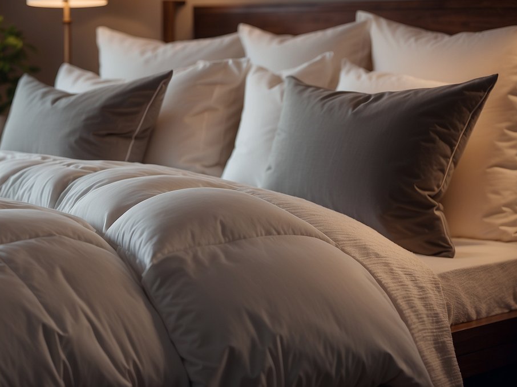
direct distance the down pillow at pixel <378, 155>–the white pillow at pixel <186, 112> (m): 0.89
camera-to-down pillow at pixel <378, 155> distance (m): 2.94
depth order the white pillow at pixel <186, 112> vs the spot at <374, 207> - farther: white pillow at pixel <186, 112>
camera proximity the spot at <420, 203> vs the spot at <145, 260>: spot at <145, 260>
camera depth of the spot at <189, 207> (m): 2.48
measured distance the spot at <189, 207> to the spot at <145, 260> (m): 0.16
